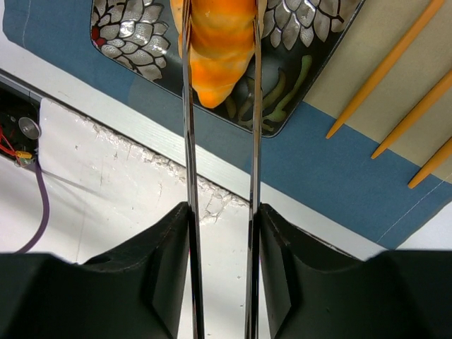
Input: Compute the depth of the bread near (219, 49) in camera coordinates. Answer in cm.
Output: 19.0 centimeters
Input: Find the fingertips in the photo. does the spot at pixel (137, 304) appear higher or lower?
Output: lower
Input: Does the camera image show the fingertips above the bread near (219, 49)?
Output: no
